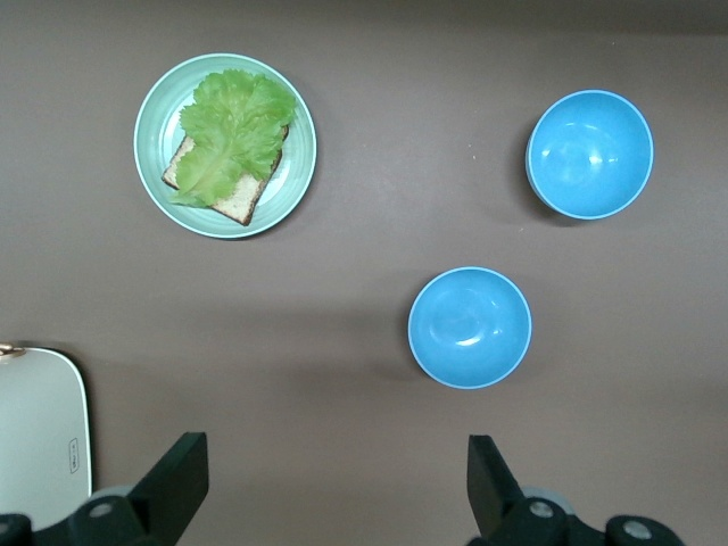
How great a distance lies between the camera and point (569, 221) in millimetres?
519

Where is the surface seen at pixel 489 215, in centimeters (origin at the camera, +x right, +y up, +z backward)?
(14.3, 7.3, -51.8)

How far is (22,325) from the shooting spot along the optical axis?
0.522m

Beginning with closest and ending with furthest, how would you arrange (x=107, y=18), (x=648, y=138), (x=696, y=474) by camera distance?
(x=648, y=138)
(x=107, y=18)
(x=696, y=474)

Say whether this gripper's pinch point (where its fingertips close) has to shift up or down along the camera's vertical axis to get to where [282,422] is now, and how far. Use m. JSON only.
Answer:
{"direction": "down", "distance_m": 0.114}

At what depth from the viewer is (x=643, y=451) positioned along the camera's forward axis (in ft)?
1.789

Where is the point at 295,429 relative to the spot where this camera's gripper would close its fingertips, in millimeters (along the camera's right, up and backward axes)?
(-78, -123, -374)

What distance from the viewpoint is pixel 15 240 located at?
0.513 metres

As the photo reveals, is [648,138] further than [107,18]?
No

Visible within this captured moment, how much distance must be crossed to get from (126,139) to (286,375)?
0.332 meters

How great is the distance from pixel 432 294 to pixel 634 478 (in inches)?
13.88

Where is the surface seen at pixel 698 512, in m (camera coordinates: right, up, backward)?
(0.418, -0.296, -0.553)

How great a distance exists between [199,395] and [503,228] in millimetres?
416

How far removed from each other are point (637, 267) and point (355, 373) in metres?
0.362

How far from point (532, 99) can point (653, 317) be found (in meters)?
0.300

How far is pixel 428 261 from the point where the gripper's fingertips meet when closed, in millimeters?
376

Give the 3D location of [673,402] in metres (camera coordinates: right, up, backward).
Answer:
(0.379, -0.154, -0.540)

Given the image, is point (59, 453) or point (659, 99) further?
point (659, 99)

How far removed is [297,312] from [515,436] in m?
0.309

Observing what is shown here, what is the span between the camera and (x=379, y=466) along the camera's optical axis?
1.783ft

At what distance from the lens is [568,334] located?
1.744ft

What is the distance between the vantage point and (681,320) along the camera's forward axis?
0.531m

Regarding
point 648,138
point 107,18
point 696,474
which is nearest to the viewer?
point 648,138

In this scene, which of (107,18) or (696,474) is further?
(696,474)

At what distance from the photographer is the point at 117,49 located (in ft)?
1.628

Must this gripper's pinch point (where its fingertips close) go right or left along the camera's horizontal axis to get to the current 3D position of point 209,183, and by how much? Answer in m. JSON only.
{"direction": "left", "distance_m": 0.163}

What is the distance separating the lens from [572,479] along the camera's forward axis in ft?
1.796
